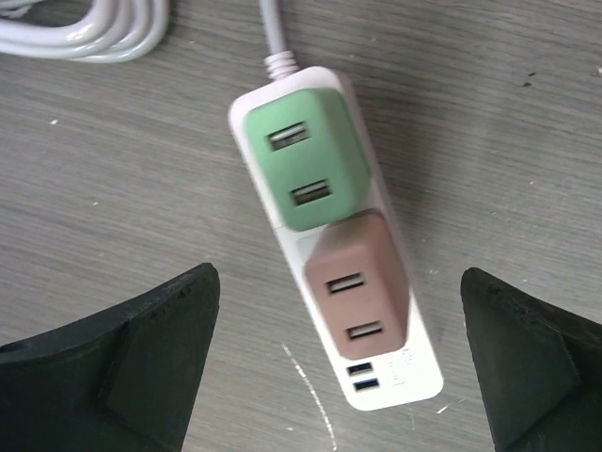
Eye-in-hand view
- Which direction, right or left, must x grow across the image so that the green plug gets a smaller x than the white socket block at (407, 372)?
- Right
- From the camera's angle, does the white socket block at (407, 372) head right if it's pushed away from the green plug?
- Yes
